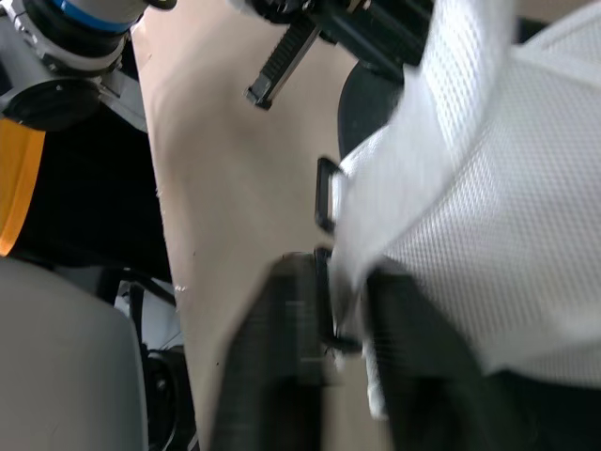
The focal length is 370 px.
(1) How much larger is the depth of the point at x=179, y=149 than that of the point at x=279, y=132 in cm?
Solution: 6.4 cm.
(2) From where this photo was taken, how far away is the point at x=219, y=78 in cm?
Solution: 28.6 cm.
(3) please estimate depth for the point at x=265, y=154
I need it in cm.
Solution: 23.5 cm.
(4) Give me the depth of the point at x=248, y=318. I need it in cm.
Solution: 6.8 cm.
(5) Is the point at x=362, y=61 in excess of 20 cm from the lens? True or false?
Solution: False.
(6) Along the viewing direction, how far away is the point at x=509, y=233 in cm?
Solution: 8.1 cm.
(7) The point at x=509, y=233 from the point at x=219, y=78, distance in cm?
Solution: 26.1 cm.
